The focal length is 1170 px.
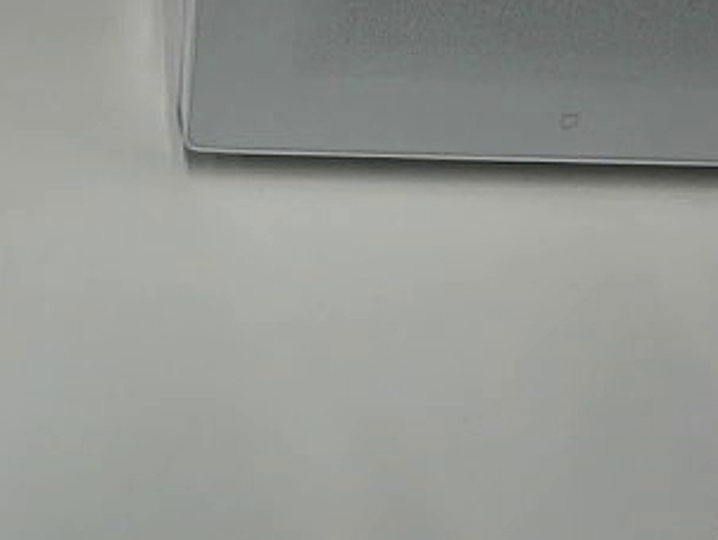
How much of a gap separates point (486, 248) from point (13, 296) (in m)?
0.20

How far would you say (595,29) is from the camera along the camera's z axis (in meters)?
0.50

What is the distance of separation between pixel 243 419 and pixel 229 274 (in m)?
0.07

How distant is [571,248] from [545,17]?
0.10 metres

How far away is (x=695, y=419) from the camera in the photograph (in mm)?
475

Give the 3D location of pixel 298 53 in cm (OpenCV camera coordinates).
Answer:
(-2.5, -8.9, 48.5)

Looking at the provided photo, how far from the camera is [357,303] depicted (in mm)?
489

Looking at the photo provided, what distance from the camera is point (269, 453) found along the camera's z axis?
1.422 ft

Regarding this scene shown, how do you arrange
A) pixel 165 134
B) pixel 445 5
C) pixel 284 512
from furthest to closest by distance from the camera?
pixel 165 134
pixel 445 5
pixel 284 512

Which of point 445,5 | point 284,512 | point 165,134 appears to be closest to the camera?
point 284,512

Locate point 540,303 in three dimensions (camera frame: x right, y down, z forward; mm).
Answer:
(76, 14, 506)

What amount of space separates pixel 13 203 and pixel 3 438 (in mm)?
125

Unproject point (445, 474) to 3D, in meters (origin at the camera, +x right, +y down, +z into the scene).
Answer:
(0.032, 0.076, 0.438)

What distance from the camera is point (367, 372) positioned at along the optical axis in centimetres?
46.5

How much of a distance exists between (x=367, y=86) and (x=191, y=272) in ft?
0.36

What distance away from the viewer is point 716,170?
582 millimetres

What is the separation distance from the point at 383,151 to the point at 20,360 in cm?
18.9

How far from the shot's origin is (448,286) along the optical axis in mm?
505

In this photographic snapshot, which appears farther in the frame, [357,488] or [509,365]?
[509,365]

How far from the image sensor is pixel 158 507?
0.41 meters

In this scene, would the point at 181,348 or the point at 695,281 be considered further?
the point at 695,281

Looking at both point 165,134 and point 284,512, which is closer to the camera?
point 284,512

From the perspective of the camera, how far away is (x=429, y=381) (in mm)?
466
